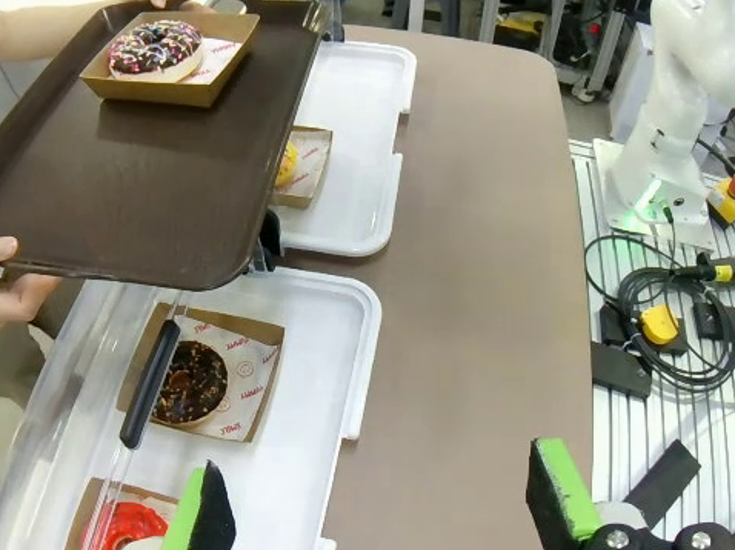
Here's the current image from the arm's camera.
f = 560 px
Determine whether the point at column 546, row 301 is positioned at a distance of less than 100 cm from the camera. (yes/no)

yes

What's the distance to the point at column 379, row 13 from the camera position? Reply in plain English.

Along the camera's viewing axis, the point at column 379, row 13 is 289.2 cm out.

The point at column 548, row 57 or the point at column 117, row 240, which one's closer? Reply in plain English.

Comparing how far the point at column 117, row 240 and the point at column 548, row 57 are from the camera, the nearer is the point at column 117, row 240.

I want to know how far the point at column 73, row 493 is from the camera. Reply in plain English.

Looking through the camera, the point at column 73, row 493 is about 45.7 cm away.

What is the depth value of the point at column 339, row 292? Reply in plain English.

The camera depth at the point at column 339, row 292 is 60.8 cm.

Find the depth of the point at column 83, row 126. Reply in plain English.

Judging by eye, the point at column 83, row 126 is 48.2 cm from the camera.

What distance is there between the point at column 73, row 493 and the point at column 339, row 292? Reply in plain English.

The real-world distance between the point at column 73, row 493 and the point at column 339, row 292 is approximately 35.1 cm.

